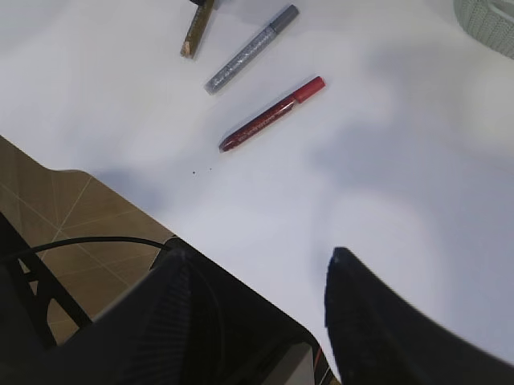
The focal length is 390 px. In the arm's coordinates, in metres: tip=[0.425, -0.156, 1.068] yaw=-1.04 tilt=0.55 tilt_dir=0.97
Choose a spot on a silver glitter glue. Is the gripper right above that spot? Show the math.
Silver glitter glue: pixel (267, 36)
Spot straight below the gripper: (320, 221)
Offset right in the image ≈ -0.055 m
Offset up in the image ≈ 0.198 m
Image right, in the arm's axes = (cos(yaw), sin(yaw)) = (cos(-1.04), sin(-1.04)) = (0.506, -0.862)
Image up, in the arm's axes = (-sin(yaw), cos(yaw)) = (0.862, 0.506)
Move = offset right × image right + offset up × image up = -0.055 × (0.506, -0.862) + 0.198 × (0.862, 0.506) = (0.143, 0.148) m
Goal = tip + move = (0.425, -0.156) + (0.143, 0.148) = (0.568, -0.008) m
Length of the move = √(0.143² + 0.148²) = 0.206 m
Lined up (within 0.02 m)? 0.206 ≥ 0.02, so no
